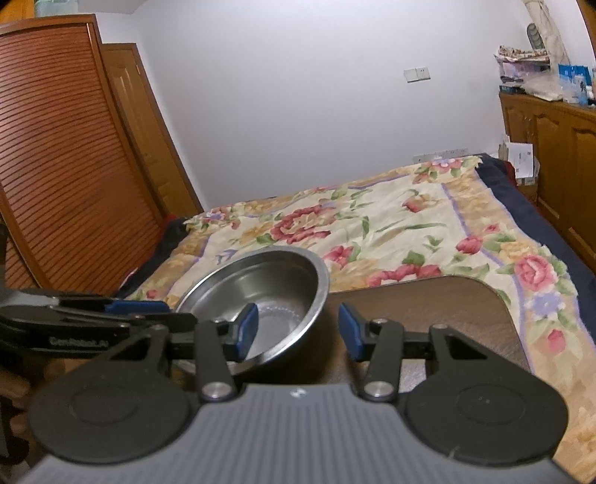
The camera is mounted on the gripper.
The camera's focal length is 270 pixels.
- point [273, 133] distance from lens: 73.3 in
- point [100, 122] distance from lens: 35.9 in
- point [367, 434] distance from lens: 1.6 in
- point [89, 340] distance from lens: 4.1 in
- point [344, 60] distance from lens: 58.4 in
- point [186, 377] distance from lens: 7.0 in
